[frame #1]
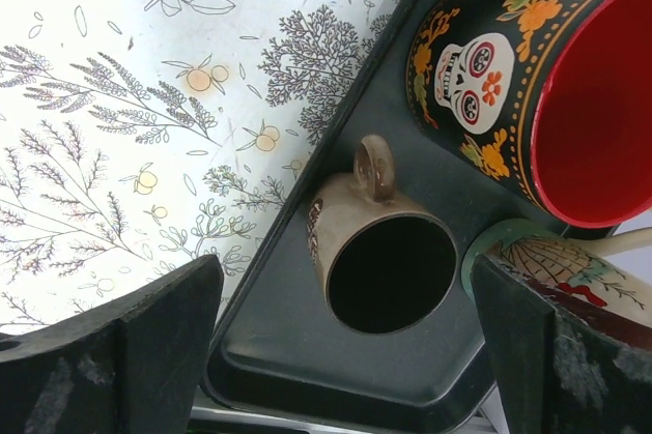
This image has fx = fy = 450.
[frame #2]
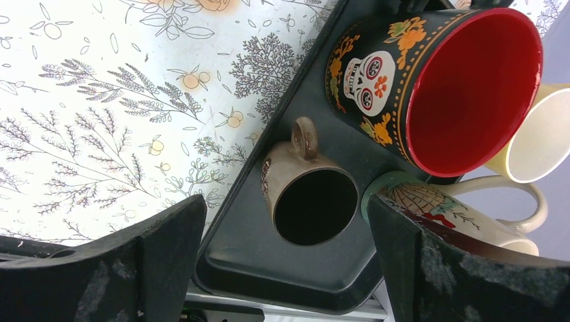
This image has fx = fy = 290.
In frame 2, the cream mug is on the right.
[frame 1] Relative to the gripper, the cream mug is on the right.
